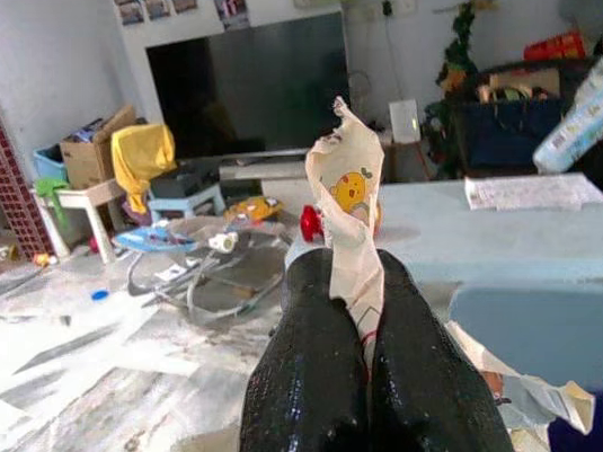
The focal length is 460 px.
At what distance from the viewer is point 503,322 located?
48.5 cm

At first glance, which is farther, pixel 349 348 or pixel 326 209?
pixel 326 209

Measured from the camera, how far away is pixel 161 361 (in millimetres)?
1478

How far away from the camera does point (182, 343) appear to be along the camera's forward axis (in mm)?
1552

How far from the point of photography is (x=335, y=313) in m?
0.066

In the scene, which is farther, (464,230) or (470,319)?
(464,230)

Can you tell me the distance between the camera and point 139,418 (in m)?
1.261

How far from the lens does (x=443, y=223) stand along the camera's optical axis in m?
1.055

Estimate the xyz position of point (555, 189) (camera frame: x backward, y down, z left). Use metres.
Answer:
(-1.122, -0.090, -0.636)

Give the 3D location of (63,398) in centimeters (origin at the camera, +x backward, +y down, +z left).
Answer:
(-138.5, 52.1, 71.7)

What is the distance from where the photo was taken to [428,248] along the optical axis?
95.8 centimetres

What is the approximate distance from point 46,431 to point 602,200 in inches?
61.35

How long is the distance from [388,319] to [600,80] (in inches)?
64.12

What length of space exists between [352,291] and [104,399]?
1503 mm

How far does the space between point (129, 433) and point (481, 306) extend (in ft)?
3.550

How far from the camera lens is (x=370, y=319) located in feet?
0.222

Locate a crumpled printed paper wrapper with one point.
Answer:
[349, 219]

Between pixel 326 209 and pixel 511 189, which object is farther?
pixel 511 189
